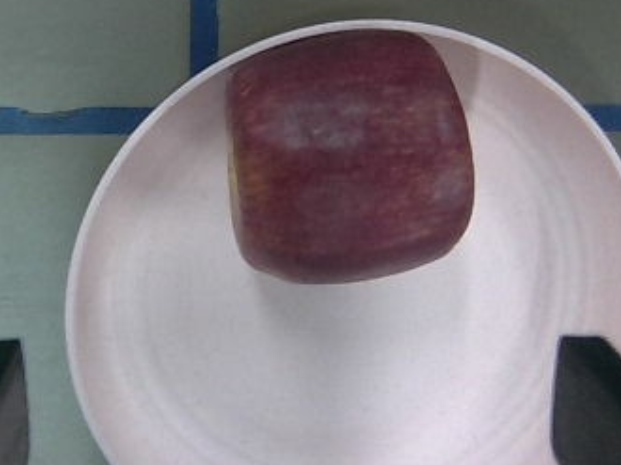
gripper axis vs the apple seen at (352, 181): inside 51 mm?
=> Yes
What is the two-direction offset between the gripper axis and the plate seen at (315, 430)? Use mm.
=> 19 mm to the right, 98 mm down
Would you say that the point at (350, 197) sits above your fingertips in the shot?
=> Yes
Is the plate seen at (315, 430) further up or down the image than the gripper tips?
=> Down
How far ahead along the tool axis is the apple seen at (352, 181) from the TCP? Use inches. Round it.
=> ~3 in
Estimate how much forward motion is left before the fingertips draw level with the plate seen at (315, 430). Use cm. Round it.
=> ~15 cm
